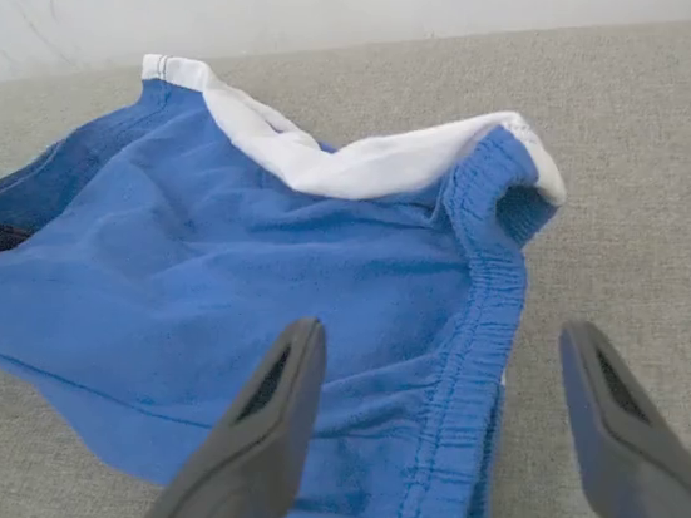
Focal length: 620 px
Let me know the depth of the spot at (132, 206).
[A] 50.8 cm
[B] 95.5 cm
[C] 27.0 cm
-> C
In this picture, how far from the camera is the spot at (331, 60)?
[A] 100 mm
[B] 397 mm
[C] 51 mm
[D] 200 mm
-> B
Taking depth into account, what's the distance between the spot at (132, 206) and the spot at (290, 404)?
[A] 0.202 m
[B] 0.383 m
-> A
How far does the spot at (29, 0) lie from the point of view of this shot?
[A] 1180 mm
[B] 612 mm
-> B
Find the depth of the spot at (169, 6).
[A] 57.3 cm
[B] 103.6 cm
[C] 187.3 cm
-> A
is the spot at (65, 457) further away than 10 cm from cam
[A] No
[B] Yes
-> B
